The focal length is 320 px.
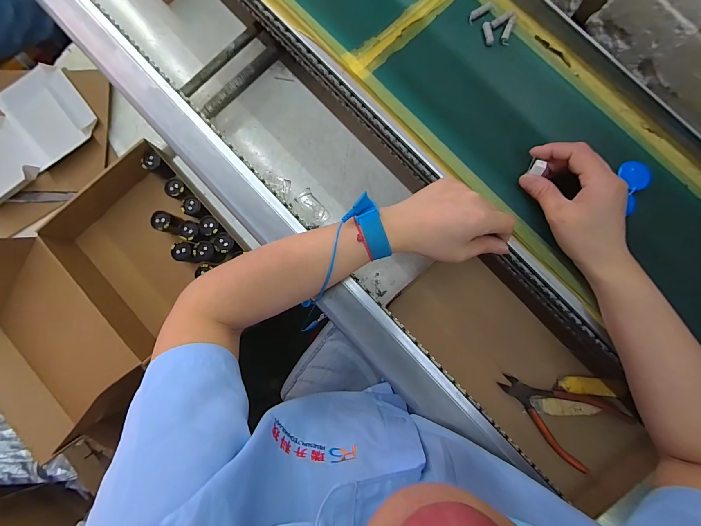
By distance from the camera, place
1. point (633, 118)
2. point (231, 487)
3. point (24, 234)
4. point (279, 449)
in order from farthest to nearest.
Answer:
point (24, 234) → point (633, 118) → point (279, 449) → point (231, 487)

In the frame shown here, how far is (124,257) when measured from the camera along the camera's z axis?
611 mm

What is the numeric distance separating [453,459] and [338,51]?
42.0cm

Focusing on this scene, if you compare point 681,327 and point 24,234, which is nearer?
point 681,327

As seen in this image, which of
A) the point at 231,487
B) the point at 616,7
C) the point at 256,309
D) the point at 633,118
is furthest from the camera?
the point at 616,7

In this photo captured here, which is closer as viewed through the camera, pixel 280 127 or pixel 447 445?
pixel 447 445

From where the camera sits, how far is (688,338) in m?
0.279

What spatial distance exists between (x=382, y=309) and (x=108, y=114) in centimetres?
64.6

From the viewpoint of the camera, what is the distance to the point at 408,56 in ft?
1.205

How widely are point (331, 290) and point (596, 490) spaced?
44.2 centimetres

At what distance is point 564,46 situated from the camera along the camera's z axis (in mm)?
358

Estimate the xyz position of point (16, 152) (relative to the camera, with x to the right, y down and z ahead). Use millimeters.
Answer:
(-633, -209, 613)

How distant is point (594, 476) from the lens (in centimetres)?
42.4

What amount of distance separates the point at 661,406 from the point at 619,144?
10.37 inches

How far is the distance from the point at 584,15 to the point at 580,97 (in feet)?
0.602

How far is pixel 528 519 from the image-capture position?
247 mm

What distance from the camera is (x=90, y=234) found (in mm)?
609

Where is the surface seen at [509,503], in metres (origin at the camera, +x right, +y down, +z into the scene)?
(0.127, 0.193, 0.260)

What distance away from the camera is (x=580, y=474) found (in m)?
0.430

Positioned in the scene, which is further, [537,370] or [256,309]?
[537,370]

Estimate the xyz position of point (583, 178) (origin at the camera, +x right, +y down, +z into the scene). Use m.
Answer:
(0.209, -0.076, 0.290)

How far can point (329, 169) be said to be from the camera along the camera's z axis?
47.4cm

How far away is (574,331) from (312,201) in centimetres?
36.8
